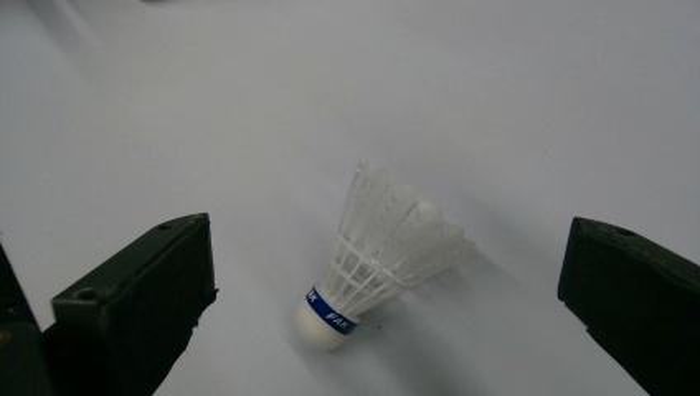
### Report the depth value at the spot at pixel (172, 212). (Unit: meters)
0.208m

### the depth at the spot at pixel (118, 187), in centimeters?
22.0cm

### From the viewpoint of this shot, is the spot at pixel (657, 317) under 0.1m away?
yes

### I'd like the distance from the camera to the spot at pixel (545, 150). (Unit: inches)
7.8in

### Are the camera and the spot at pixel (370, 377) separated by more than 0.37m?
no

